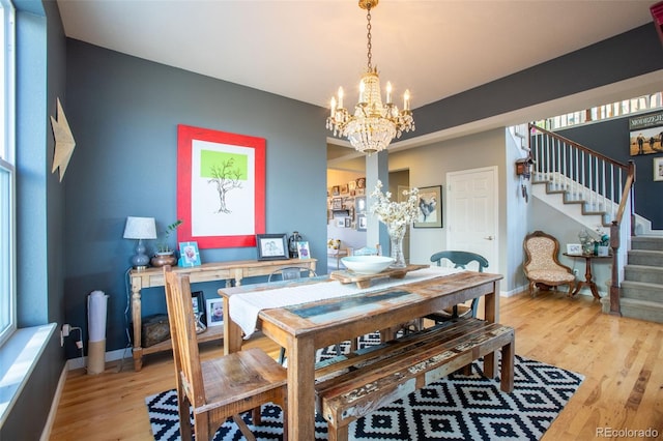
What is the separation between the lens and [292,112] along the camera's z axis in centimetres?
371

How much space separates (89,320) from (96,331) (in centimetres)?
11

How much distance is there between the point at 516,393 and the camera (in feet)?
6.79

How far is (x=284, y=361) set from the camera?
221 centimetres

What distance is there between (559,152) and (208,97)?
602 centimetres

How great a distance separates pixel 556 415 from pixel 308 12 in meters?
3.16

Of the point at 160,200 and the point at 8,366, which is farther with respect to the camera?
the point at 160,200

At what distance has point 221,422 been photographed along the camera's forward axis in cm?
122

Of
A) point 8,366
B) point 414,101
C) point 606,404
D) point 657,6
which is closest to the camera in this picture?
point 8,366

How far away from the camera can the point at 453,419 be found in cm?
181

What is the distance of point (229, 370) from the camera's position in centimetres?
150

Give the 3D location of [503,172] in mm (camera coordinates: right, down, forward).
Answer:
(2685, -750, 4676)

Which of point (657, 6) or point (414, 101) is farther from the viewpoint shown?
point (414, 101)

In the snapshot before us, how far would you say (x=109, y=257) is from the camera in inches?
103

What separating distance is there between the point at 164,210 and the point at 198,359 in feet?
6.66

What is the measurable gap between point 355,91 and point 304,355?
311 cm

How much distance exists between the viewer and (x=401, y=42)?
2.59 meters

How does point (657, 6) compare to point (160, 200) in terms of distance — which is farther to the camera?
point (160, 200)

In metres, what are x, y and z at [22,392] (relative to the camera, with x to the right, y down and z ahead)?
(-1.25, 0.70, 1.22)

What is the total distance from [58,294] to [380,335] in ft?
8.16

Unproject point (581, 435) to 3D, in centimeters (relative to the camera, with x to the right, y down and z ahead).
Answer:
(139, 119, 167)

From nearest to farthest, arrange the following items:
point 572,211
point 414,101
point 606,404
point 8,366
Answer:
point 8,366 → point 606,404 → point 414,101 → point 572,211

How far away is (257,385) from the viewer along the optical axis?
4.44 ft
